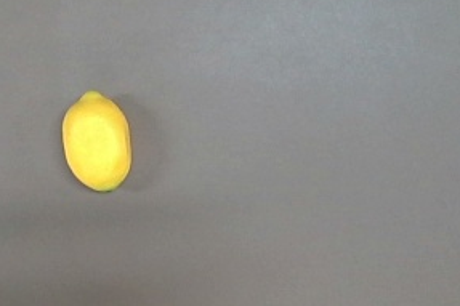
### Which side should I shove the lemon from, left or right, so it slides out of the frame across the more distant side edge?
left

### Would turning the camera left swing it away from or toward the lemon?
toward

